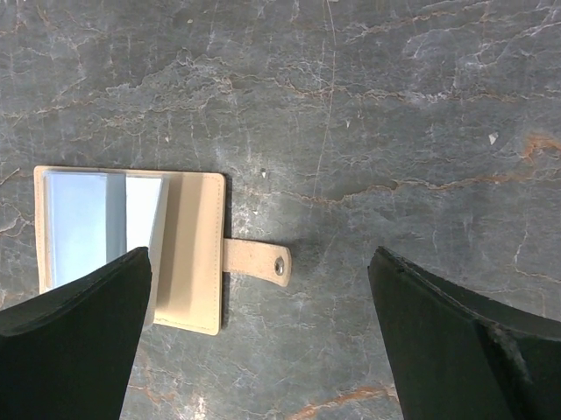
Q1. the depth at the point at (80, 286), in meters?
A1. Close to 0.10 meters.

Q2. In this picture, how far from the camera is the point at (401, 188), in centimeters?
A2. I'd say 21 centimeters.

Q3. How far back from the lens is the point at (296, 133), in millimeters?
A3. 223 millimeters, roughly.

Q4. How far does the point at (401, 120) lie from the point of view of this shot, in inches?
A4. 8 inches, roughly.

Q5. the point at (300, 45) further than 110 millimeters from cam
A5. Yep.

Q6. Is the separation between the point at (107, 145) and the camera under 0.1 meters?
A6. Nope.

